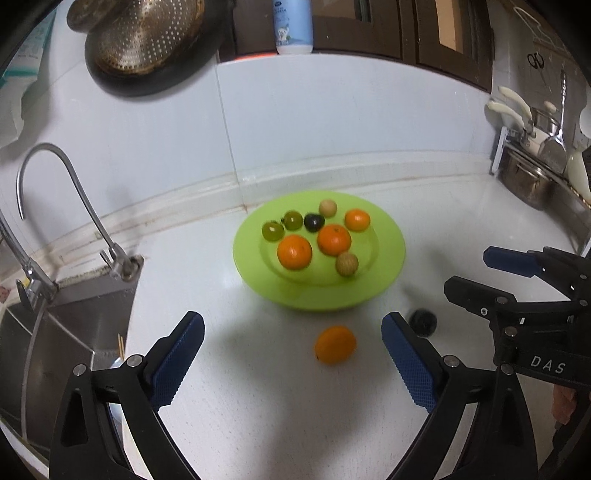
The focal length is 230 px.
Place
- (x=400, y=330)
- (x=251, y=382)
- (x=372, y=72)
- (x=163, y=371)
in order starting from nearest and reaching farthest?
1. (x=163, y=371)
2. (x=400, y=330)
3. (x=251, y=382)
4. (x=372, y=72)

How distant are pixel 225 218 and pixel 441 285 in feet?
1.101

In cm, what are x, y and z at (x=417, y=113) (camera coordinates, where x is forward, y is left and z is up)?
(33.8, -24.6, 26.8)

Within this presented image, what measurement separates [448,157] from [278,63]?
0.425 metres

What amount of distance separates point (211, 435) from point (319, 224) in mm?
273

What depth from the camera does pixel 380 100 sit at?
31.2 cm

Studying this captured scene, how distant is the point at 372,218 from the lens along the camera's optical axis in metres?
0.306

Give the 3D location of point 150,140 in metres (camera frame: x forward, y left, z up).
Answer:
(0.268, 0.218, 0.169)

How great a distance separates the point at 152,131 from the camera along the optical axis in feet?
0.855

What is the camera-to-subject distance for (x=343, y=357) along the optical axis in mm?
173

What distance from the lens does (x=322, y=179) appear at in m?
0.383

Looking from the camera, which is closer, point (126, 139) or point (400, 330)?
point (400, 330)

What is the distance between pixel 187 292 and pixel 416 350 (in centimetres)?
25.6

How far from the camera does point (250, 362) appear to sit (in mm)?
191

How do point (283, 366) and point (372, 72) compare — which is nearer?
point (283, 366)

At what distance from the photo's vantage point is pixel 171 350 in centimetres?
7.2

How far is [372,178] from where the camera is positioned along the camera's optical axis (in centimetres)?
40.2
